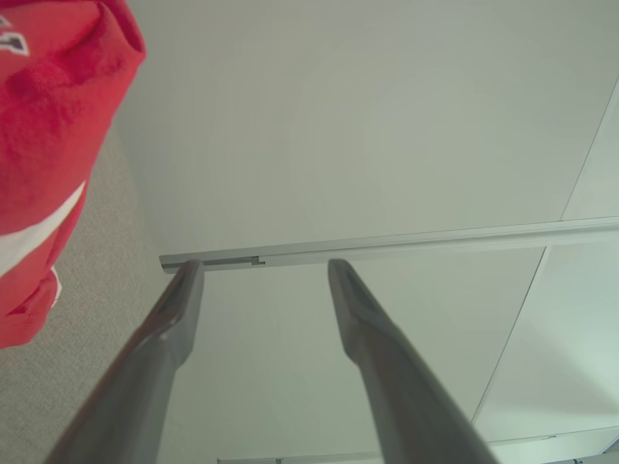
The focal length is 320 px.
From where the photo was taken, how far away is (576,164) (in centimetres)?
77.7

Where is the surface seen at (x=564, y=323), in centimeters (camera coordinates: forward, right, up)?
(103.2, 78.6, -28.5)

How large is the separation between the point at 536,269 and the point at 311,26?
842 millimetres

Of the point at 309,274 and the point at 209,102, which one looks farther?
the point at 309,274

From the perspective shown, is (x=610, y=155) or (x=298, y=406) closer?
(x=610, y=155)

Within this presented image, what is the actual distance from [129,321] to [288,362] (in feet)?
2.535

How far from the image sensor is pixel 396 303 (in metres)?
0.903

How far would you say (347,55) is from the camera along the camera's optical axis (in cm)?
59.3

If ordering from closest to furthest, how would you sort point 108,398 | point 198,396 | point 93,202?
point 108,398
point 93,202
point 198,396

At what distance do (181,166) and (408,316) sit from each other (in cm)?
73.0

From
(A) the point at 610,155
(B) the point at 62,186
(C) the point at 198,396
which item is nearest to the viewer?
(B) the point at 62,186

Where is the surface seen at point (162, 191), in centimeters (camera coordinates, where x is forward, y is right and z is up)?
(65.5, -31.7, 8.7)

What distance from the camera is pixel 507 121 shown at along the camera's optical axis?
0.702m

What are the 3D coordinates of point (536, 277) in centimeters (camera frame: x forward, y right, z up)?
(92.5, 62.3, -12.7)

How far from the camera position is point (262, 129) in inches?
24.82

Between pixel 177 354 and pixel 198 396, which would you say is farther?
pixel 198 396

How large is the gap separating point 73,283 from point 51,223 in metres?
0.139

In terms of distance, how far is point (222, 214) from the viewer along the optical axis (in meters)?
0.706

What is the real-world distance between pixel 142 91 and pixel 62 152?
57.2 cm

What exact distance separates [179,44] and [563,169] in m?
0.862

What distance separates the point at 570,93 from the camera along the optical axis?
2.265 ft

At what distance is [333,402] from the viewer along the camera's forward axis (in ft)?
3.639

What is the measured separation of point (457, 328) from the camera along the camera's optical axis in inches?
38.68
